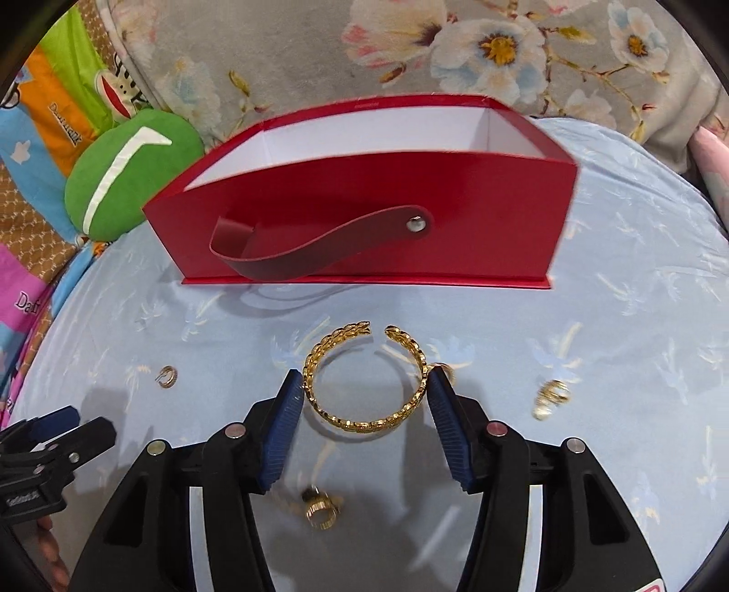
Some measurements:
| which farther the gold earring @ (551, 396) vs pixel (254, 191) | pixel (254, 191) |
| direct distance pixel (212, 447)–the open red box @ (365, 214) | 0.14 m |
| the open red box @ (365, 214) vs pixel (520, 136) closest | the open red box @ (365, 214) |
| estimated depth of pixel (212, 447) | 0.06 m |
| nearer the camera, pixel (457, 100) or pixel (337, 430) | pixel (337, 430) |
